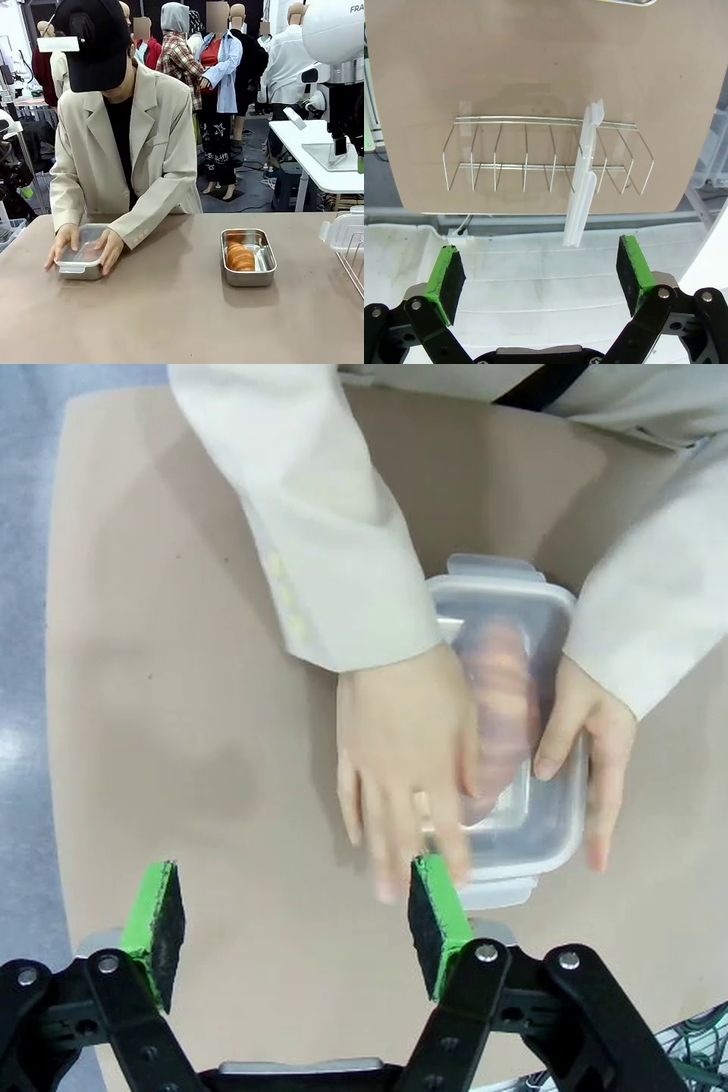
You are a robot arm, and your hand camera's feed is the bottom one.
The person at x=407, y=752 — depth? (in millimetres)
299 millimetres
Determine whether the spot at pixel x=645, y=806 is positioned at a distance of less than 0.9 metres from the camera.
yep
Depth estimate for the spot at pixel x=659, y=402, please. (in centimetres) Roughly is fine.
31 centimetres
